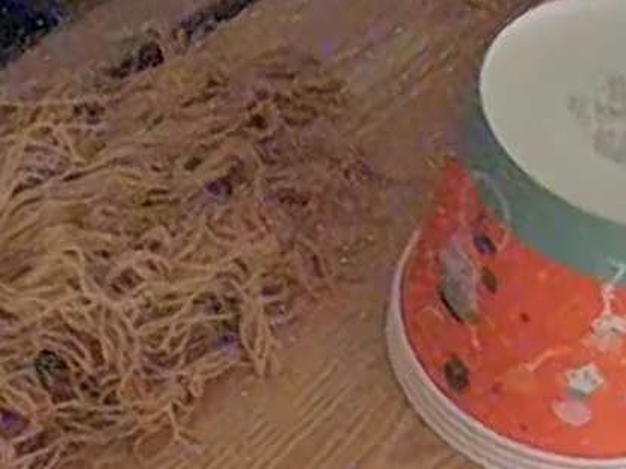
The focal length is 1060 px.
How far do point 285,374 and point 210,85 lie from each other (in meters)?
0.184

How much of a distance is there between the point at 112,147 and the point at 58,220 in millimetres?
62

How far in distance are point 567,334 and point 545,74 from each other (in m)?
0.099

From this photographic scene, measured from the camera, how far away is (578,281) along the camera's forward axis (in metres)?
0.394

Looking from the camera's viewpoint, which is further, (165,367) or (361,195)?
(361,195)

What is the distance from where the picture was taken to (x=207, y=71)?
60.6 cm

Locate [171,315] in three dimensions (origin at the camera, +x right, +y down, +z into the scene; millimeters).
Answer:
(-65, 37, 480)

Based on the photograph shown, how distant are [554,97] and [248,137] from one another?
205mm

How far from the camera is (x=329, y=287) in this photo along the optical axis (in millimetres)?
527

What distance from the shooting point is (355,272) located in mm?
538

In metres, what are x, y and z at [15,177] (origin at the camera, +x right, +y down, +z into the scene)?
(-0.139, -0.027, 0.491)

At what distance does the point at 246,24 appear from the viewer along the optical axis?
65.8 centimetres

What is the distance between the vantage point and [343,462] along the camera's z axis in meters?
0.472

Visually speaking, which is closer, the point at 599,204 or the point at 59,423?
the point at 599,204

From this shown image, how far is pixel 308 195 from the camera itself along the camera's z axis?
55.4cm

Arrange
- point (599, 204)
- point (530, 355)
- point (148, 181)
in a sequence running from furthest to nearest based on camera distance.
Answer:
point (148, 181)
point (530, 355)
point (599, 204)

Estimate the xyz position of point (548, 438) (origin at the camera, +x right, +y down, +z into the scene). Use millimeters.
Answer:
(98, 85, 439)

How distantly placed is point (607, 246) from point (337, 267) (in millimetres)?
180

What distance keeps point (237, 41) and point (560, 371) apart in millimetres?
314

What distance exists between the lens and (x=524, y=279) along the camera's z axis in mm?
408

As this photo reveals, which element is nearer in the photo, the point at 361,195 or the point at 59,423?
the point at 59,423

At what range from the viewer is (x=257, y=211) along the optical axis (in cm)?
53.0

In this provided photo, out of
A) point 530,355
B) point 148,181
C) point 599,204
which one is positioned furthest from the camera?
point 148,181
